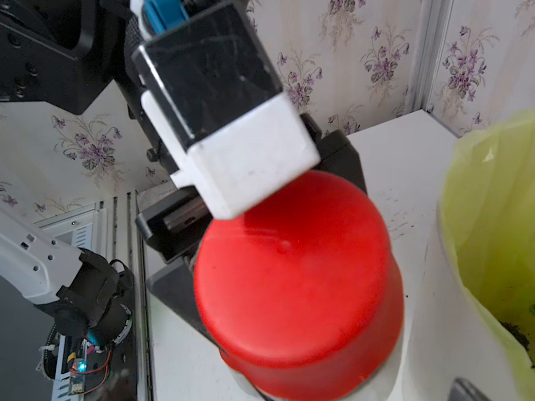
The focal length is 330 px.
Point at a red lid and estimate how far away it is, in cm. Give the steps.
Pixel: (297, 272)
Opposite edges: (216, 340), (390, 250)
Span in pixels = sqrt((390 - 216)^2 + (340 - 250)^2) = 196 px
Real span: about 5.6 cm
Depth = focal length * real span / span in pixels = 330 * 5.6 / 196 = 9.4 cm
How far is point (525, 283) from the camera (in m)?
0.364
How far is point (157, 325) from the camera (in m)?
0.521
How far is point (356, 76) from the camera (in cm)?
76.3
